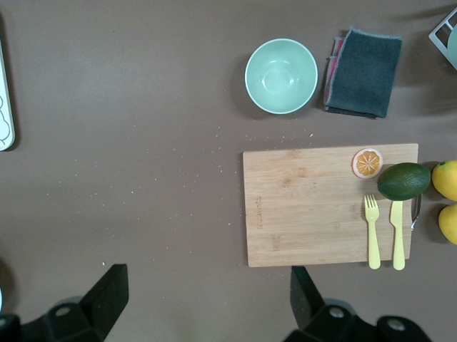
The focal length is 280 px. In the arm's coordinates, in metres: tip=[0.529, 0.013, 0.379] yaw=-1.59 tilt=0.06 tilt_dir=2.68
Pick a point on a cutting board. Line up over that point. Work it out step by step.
Cutting board: pixel (303, 194)
Spot straight below the gripper: (227, 169)
Error right in the picture ≈ 0.146 m
Error up in the picture ≈ -0.047 m
Picture right, in the arm's axes = (cos(yaw), sin(yaw)) = (cos(-1.59), sin(-1.59)) = (-0.019, -1.000)
Picture up, in the arm's axes = (-sin(yaw), cos(yaw)) = (1.000, -0.019)
Move = error right * picture right + error up * picture up = 0.146 * (-0.019, -1.000) + (-0.047) * (1.000, -0.019) = (-0.050, -0.145) m
Target = tip + move = (0.529, 0.013) + (-0.050, -0.145) = (0.479, -0.132) m
Distance to move = sqrt((-0.050)^2 + (-0.145)^2) = 0.153 m
Lined up before the move (within 0.02 m)? 0.153 >= 0.02, so no
